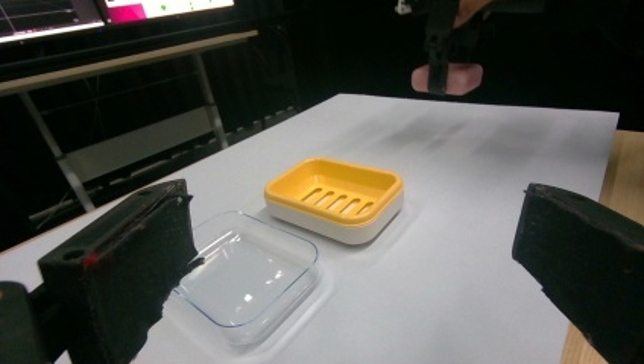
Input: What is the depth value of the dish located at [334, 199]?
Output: About 36.4 centimeters.
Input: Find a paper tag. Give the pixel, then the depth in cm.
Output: I'd need a view that shows the paper tag, and this one doesn't.
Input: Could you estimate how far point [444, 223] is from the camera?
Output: About 31.7 centimeters.
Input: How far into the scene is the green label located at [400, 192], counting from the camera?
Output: The camera can't see the green label from here.
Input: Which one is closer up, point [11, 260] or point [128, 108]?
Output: Point [11, 260].
